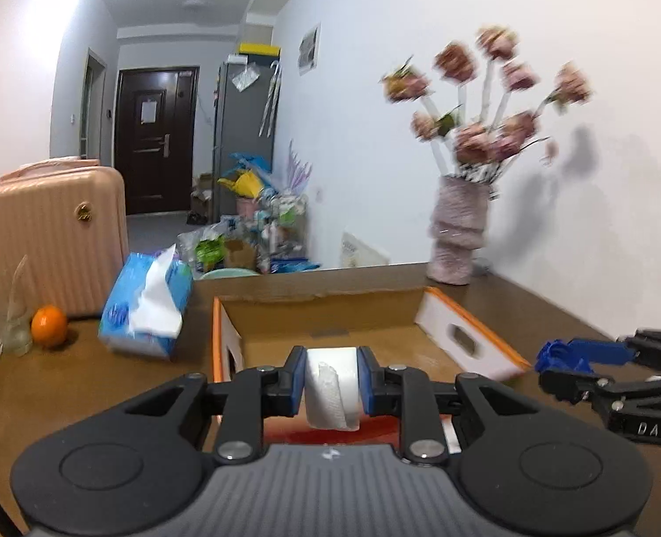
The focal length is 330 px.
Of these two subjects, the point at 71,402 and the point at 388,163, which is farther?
the point at 388,163

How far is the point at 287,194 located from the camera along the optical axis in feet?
7.377

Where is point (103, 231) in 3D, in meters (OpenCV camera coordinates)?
(-0.336, -0.056, 0.401)

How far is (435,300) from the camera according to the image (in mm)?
492

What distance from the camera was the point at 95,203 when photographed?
0.380m

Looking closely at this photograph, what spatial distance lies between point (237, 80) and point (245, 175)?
954 mm

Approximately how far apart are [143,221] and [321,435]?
4.515m

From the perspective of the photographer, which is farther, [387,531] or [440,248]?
[440,248]

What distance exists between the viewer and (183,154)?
4101mm

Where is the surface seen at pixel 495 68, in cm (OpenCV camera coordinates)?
(47.1, -57.5, 72.5)

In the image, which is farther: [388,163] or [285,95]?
[285,95]

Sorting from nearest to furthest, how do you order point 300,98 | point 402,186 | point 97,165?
point 97,165 < point 402,186 < point 300,98

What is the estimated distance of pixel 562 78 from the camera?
0.428 metres

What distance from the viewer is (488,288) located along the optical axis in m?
0.721

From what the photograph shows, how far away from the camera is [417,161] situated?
3.785 feet

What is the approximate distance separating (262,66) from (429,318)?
3.033m

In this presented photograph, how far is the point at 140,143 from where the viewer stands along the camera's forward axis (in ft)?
12.408

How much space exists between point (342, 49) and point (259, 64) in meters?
1.464

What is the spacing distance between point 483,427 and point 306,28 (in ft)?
9.019

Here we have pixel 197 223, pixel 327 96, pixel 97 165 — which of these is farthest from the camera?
pixel 197 223

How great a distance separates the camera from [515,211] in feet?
2.494

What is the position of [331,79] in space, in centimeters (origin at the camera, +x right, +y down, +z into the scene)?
(0.2, -113.4, 174.1)

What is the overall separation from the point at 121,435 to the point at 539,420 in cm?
9.6
